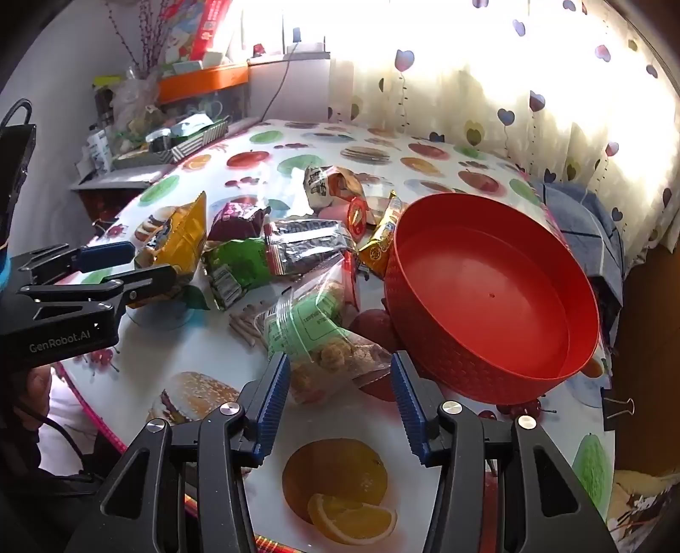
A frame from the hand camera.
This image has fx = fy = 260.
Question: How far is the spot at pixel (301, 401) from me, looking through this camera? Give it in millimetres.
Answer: 149

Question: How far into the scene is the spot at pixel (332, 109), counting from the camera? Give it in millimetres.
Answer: 639

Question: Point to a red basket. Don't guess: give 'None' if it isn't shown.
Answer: (489, 306)

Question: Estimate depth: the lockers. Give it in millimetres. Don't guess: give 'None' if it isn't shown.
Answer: None

